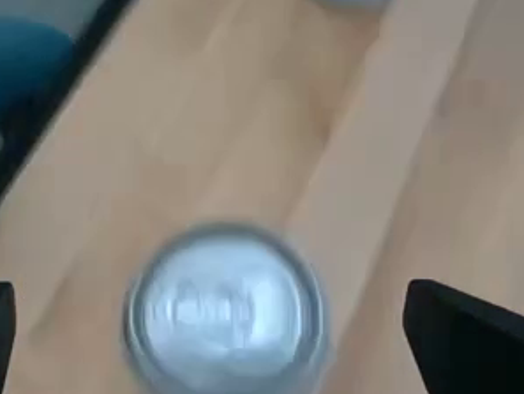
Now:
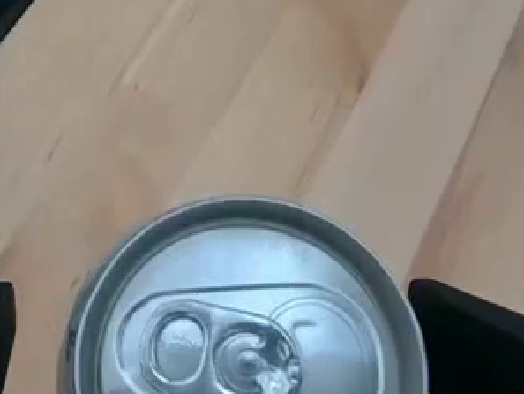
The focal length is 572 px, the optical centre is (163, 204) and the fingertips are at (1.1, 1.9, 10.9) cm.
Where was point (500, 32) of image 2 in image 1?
[432, 91]
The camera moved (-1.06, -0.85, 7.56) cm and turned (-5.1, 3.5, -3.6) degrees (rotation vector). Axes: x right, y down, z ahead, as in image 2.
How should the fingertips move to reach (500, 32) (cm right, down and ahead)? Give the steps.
Same point in image 1: (432, 91)
Lens distortion: small
Without the rotation = (432, 91) rotated by (5.1, -3.5, 3.6) degrees = (403, 57)
Disparity in x = 403 - 500 = -97 px
Pixels from centre = 403 - 163 = 240 px
Depth = (focal length · move right - pixels from centre · move ahead) / disparity = (572 · (-1.06) - 240 · 7.56) / (-97) = (-606.32 - 1814.4) / (-97) = -2420.72 / (-97) = 25.0 cm
Right of the camera ≈ 14.9 cm
Down from the camera ≈ -7.6 cm
Offset = (right, down, depth) - fingertips = (14.9, -7.6, 25.0) - (1.1, 1.9, 10.9) = (13.8, -9.5, 14.1) cm
Between the fingers? no
